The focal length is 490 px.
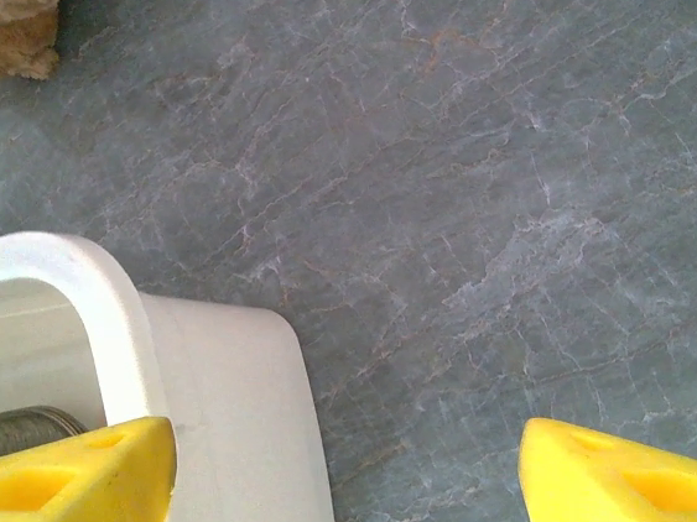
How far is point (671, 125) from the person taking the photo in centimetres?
25.7

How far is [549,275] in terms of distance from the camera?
0.879 feet

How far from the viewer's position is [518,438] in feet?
0.87

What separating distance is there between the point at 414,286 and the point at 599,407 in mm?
118

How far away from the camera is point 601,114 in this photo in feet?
0.88

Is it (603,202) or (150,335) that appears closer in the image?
(150,335)

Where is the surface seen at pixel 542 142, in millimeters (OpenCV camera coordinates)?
(111, -67, 275)

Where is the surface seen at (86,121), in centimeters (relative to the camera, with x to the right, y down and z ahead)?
(-20.6, -10.9, 37.5)

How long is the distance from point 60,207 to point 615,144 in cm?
38.9

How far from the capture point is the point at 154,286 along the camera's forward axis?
343mm

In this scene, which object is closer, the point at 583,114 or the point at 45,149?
the point at 583,114

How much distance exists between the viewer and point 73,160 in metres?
0.38

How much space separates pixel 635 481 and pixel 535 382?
20.7cm

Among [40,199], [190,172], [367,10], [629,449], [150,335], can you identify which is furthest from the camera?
[40,199]

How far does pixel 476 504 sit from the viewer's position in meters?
0.27

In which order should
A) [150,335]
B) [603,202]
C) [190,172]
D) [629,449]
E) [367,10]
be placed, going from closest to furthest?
[629,449] → [150,335] → [603,202] → [367,10] → [190,172]

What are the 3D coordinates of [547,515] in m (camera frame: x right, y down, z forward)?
(0.034, 0.044, 0.083)

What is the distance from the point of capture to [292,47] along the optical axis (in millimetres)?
328

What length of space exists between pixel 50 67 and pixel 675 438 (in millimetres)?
493

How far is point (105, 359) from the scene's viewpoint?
133 mm

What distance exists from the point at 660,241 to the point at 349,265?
17.1cm

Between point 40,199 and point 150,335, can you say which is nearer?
point 150,335

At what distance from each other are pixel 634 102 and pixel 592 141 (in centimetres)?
3.0
